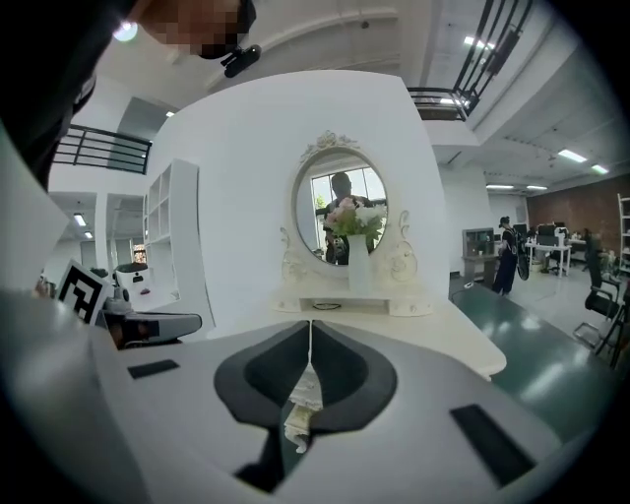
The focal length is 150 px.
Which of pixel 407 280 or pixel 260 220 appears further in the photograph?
pixel 260 220

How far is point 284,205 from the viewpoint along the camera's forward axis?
2.448 ft

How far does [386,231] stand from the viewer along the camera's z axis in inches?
23.70

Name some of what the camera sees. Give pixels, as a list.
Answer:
- oval mirror (342, 214)

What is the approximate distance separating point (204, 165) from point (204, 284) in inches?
40.45

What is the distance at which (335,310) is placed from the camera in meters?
0.645

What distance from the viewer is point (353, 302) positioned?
24.69 inches

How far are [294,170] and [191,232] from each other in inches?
39.40

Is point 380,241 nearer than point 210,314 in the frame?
Yes

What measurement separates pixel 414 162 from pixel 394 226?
317mm

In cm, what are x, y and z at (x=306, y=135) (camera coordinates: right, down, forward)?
(-4.5, -60.2, 67.3)

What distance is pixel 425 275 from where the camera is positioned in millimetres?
561

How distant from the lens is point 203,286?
1.083 meters

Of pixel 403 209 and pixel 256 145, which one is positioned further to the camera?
pixel 256 145

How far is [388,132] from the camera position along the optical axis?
55.6 cm

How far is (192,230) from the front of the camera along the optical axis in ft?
3.349

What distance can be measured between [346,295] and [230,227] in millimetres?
827

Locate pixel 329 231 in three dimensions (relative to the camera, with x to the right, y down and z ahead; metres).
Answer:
(0.066, -0.082, 0.692)
